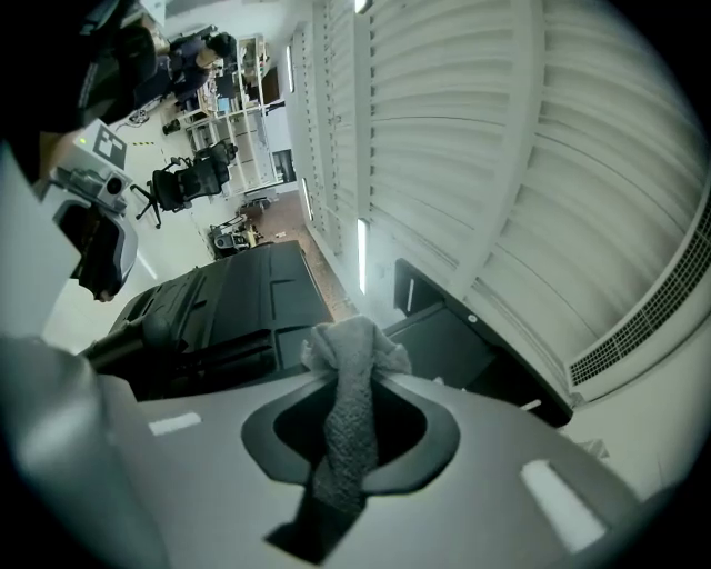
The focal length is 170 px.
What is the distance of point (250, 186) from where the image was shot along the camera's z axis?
12.192 ft

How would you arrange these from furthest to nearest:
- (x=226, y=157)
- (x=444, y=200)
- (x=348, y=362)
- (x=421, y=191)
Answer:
(x=226, y=157)
(x=421, y=191)
(x=444, y=200)
(x=348, y=362)

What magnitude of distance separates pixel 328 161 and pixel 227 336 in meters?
3.88

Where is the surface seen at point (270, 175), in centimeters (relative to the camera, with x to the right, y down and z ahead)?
(-232.3, -298.1, 382.9)

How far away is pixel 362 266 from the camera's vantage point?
7.320 feet

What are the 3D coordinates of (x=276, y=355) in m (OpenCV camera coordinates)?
(-0.122, 0.109, 0.232)

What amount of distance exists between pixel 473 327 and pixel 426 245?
1688 mm

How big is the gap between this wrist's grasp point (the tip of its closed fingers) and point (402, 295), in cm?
18.2

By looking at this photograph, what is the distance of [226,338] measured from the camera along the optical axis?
24.4 cm

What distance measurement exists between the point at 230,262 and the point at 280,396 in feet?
1.89

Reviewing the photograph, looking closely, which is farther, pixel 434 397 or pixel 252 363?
pixel 252 363

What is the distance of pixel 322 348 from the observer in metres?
0.11

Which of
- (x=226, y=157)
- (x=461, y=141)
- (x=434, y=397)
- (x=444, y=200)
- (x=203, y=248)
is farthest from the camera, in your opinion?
(x=203, y=248)

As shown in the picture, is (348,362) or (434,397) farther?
(348,362)

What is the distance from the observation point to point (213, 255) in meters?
3.04

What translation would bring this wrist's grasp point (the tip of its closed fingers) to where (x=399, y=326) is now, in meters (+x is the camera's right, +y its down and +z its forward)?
(0.046, -0.016, 0.038)

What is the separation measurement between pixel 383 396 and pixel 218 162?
9.967ft

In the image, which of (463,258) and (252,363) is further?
(463,258)

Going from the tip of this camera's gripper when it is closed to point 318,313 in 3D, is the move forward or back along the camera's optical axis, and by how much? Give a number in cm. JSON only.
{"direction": "forward", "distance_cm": 21.6}

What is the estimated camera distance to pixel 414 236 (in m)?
1.75

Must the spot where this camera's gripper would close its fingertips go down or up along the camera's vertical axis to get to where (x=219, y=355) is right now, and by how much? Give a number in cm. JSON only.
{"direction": "down", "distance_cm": 6.0}

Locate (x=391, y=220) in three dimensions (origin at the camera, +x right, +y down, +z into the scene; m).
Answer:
(0.457, -0.811, 2.041)

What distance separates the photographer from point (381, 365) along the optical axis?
0.340 feet

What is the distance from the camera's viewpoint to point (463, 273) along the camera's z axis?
46.28 inches

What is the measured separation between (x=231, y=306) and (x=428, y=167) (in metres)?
1.68

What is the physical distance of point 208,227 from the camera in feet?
9.61

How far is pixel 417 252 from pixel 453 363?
1.86m
